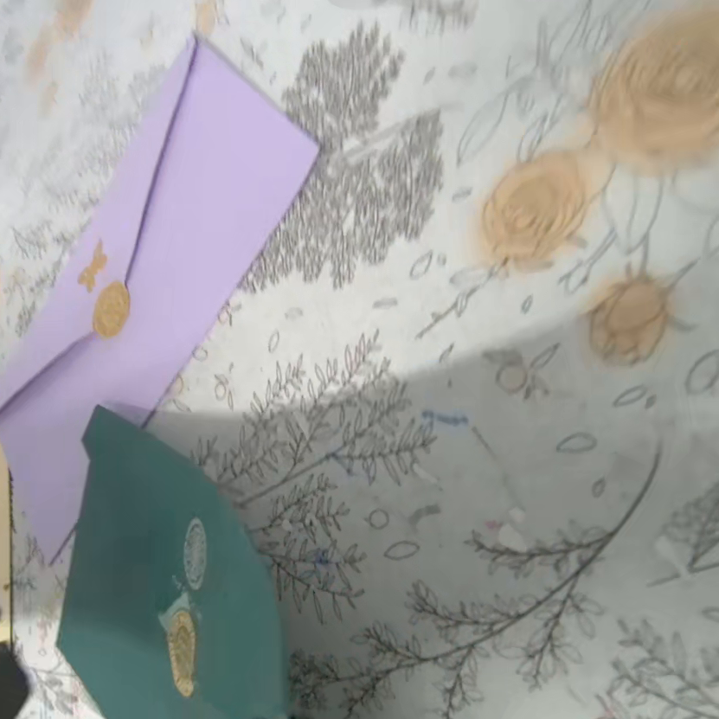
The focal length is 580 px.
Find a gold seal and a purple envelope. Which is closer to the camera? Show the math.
Gold seal: at (179, 637), depth: about 20.3 cm
Purple envelope: at (214, 164), depth: about 24.3 cm
Depths: 20.3 < 24.3
Closer to the camera: gold seal
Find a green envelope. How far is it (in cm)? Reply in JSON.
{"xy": [168, 579], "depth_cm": 21.4}
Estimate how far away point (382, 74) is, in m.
0.197
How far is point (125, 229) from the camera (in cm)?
27.7
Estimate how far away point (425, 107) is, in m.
0.186
